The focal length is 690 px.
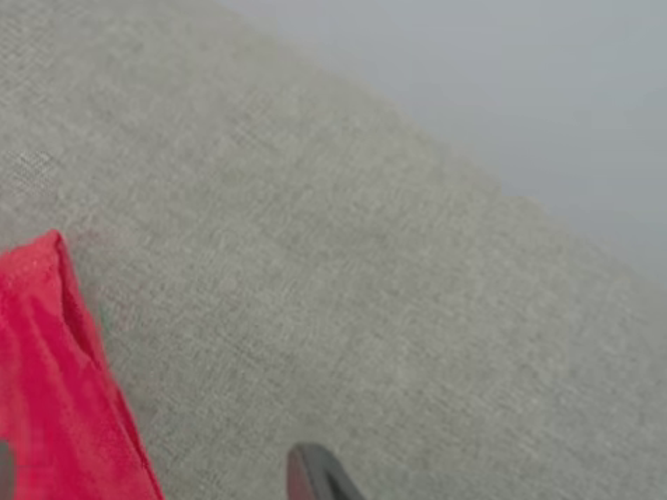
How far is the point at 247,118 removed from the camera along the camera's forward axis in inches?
9.21

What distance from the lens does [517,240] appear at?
250 mm

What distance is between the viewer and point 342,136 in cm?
24.6

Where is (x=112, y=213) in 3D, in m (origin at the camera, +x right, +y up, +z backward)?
(-0.064, 0.011, -0.198)

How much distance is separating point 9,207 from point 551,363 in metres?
0.168

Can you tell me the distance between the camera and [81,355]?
0.169 meters

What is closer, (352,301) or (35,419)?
(35,419)

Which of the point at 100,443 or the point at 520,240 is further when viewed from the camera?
the point at 520,240

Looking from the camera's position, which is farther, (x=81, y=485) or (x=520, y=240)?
(x=520, y=240)

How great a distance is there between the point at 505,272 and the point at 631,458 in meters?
0.065

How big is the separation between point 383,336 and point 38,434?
0.338 ft

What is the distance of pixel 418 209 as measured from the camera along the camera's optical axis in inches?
9.52

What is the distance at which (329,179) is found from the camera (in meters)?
0.234

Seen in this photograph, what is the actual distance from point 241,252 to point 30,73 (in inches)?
3.51

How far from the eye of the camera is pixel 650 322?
10.01 inches

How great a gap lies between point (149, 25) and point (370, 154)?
0.086m

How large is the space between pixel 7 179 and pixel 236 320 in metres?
0.079

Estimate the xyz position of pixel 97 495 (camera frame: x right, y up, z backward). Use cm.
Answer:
(-5.6, -5.9, -15.5)

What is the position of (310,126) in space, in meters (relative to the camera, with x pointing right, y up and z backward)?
(-0.009, 0.040, -0.242)

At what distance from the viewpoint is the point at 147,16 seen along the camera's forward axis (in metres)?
0.240

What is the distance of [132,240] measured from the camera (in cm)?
19.6
